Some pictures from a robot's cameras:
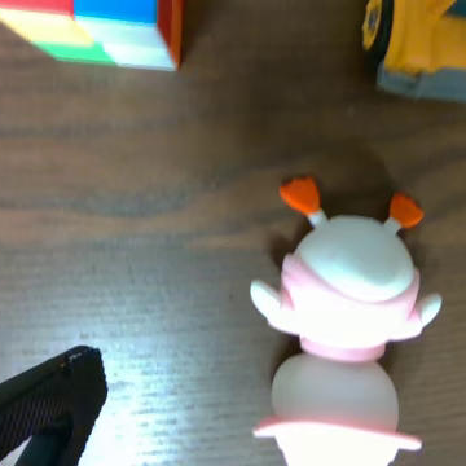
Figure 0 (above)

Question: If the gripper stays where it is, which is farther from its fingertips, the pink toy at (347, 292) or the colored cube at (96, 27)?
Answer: the colored cube

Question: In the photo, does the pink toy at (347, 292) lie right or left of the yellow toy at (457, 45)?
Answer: left

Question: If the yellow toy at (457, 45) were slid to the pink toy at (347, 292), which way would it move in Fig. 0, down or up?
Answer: down

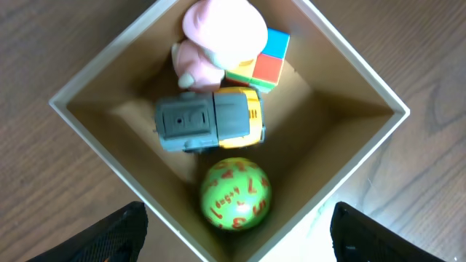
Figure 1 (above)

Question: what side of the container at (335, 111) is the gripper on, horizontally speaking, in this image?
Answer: left

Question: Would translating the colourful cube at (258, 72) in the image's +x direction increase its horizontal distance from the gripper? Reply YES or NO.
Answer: YES

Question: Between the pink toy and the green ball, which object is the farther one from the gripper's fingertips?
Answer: the pink toy

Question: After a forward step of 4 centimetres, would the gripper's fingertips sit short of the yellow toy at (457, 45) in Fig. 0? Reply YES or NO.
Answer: YES

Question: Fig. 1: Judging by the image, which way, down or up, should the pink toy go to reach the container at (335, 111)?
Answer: down

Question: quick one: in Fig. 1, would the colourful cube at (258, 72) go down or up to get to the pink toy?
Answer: up

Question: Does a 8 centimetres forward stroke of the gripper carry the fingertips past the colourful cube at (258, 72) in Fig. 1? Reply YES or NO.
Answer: NO

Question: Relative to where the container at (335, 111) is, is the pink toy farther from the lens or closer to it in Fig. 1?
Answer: closer

